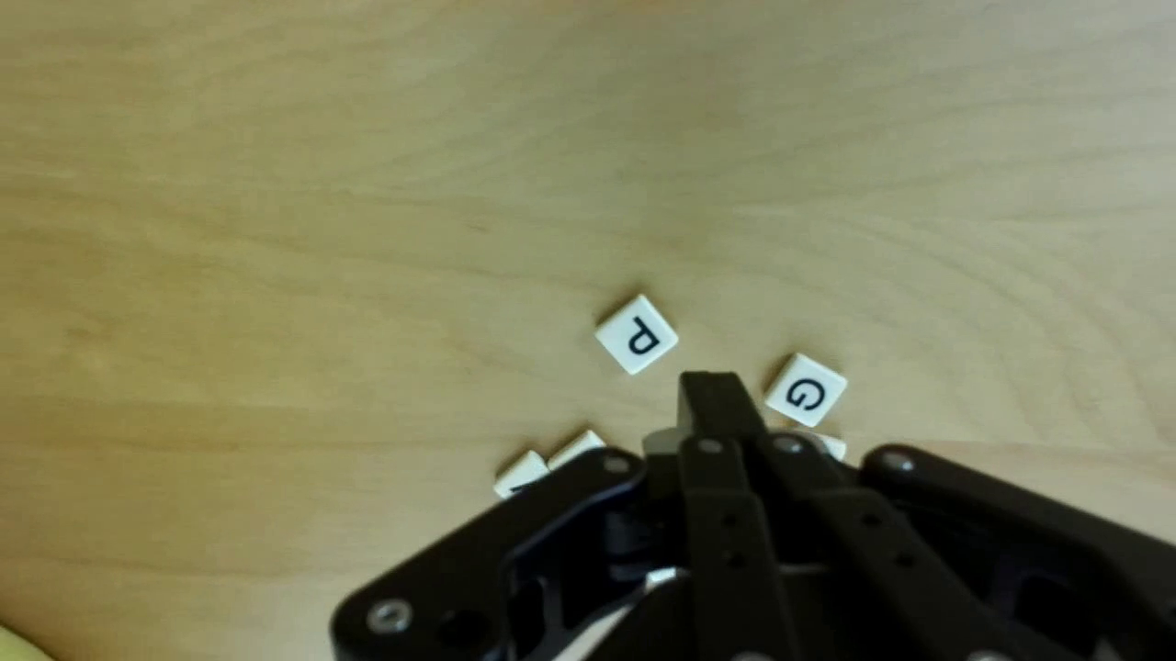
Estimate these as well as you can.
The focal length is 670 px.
width (the block at (635, 333)):
0.019 metres.
